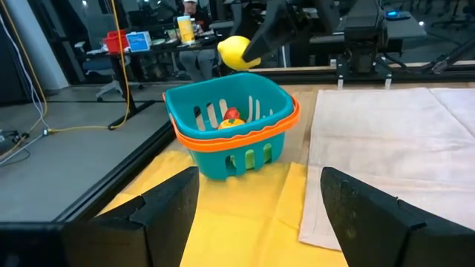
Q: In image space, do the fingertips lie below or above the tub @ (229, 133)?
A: below
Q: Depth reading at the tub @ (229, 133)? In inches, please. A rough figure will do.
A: 11
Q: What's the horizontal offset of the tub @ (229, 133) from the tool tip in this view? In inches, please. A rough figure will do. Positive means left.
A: 1
